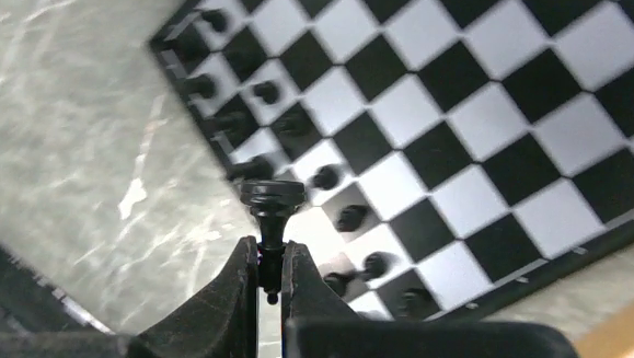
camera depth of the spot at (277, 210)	137 mm.
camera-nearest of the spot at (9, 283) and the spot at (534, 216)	The spot at (534, 216).
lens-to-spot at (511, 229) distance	266 mm.
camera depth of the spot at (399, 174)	285 mm.
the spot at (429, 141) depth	277 mm.
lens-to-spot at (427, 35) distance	271 mm.
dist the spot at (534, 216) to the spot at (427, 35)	116 mm.
